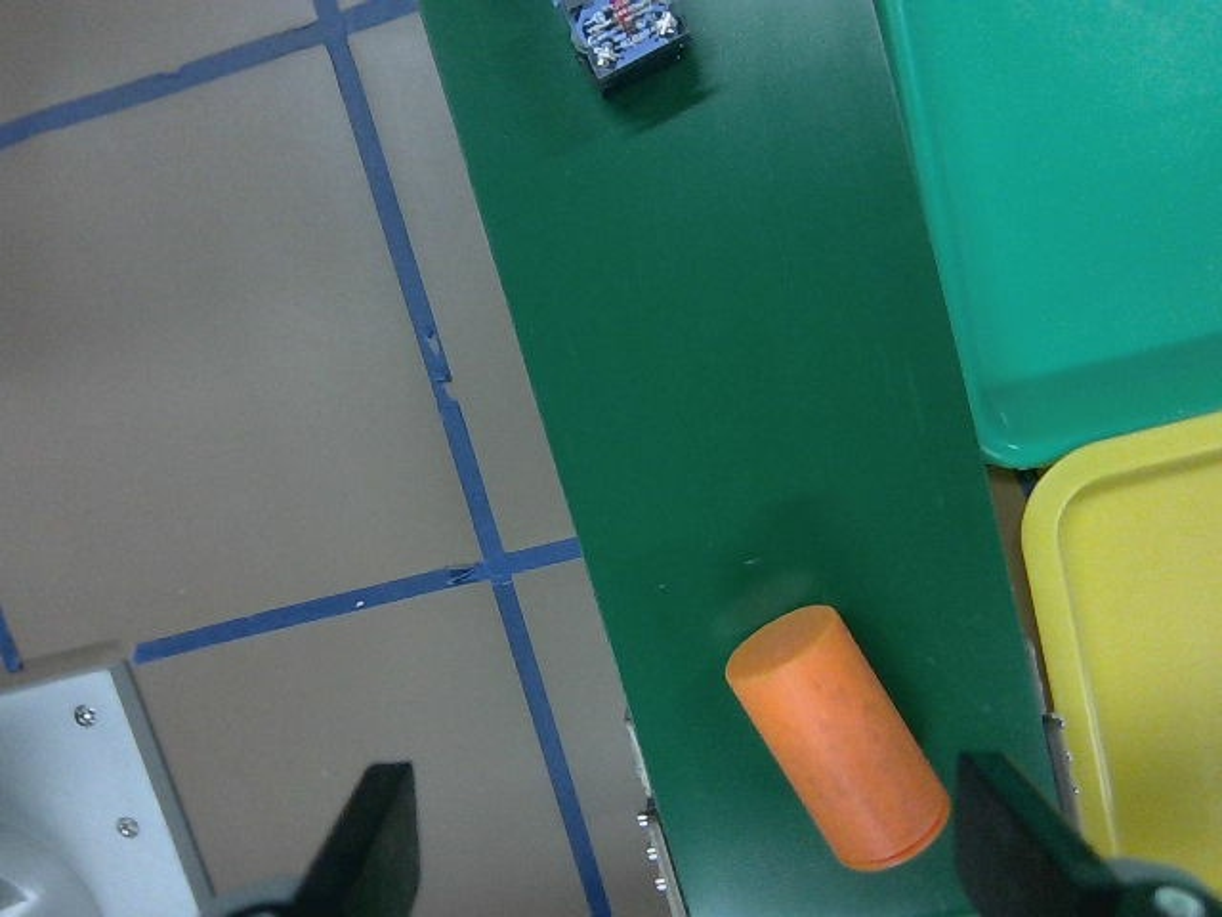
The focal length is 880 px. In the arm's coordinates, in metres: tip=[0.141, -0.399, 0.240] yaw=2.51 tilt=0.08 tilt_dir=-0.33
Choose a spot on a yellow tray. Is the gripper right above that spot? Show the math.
Yellow tray: pixel (1121, 524)
Where the gripper would land: (681, 562)
Gap right in the picture ≈ 0.192 m
Gap up in the picture ≈ -0.001 m
Picture right, in the arm's axes = (cos(yaw), sin(yaw)) = (cos(2.51), sin(2.51)) = (-0.807, 0.590)
Picture up, in the arm's axes = (-sin(yaw), cos(yaw)) = (-0.590, -0.807)
Move = gap right * picture right + gap up * picture up = 0.192 * (-0.807, 0.590) + (-0.001) * (-0.590, -0.807) = (-0.154, 0.114) m
Target = tip + move = (0.141, -0.399) + (-0.154, 0.114) = (-0.013, -0.285) m
Length of the move = sqrt((-0.154)^2 + 0.114^2) = 0.192 m
Lined up (within 0.02 m)? 0.192 >= 0.02, so no
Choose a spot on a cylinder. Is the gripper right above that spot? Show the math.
Cylinder: pixel (808, 688)
Where the gripper would land: (681, 562)
Gap right in the picture ≈ 0.042 m
Gap up in the picture ≈ -0.035 m
Picture right, in the arm's axes = (cos(yaw), sin(yaw)) = (cos(2.51), sin(2.51)) = (-0.807, 0.590)
Picture up, in the arm's axes = (-sin(yaw), cos(yaw)) = (-0.590, -0.807)
Move = gap right * picture right + gap up * picture up = 0.042 * (-0.807, 0.590) + (-0.035) * (-0.590, -0.807) = (-0.013, 0.053) m
Target = tip + move = (0.141, -0.399) + (-0.013, 0.053) = (0.128, -0.346) m
Length of the move = sqrt((-0.013)^2 + 0.053^2) = 0.055 m
Lined up (within 0.02 m)? 0.055 >= 0.02, so no
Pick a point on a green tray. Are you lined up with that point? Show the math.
Green tray: pixel (1062, 119)
Where the gripper would land: (681, 562)
Gap right in the picture ≈ 0.157 m
Gap up in the picture ≈ 0.170 m
Picture right, in the arm's axes = (cos(yaw), sin(yaw)) = (cos(2.51), sin(2.51)) = (-0.807, 0.590)
Picture up, in the arm's axes = (-sin(yaw), cos(yaw)) = (-0.590, -0.807)
Move = gap right * picture right + gap up * picture up = 0.157 * (-0.807, 0.590) + 0.170 * (-0.590, -0.807) = (-0.227, -0.045) m
Target = tip + move = (0.141, -0.399) + (-0.227, -0.045) = (-0.086, -0.444) m
Length of the move = sqrt((-0.227)^2 + (-0.045)^2) = 0.231 m
Lined up (within 0.02 m)? 0.231 >= 0.02, so no
